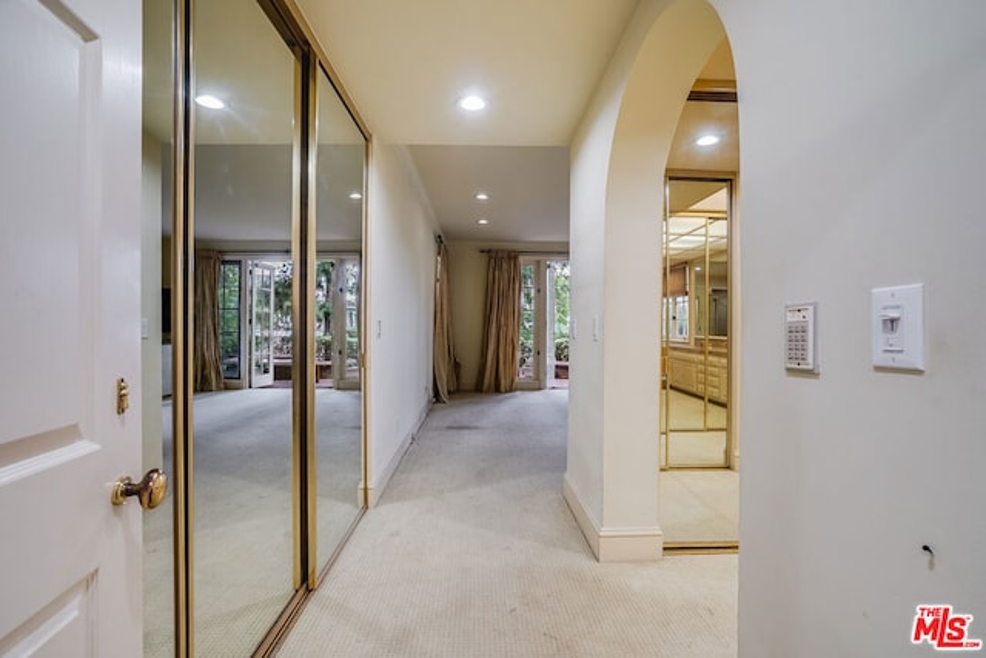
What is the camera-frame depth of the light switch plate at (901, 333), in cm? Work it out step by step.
Edges: (897, 285), (898, 370)
True span parallel to the image plane ≈ 11.8 cm
Apparent span = sqrt((898 - 897)^2 + (370 - 285)^2) = 85 px
Focal length ≈ 410 px
Depth = focal length * true span / apparent span = 410 * 11.8 / 85 = 56.9 cm
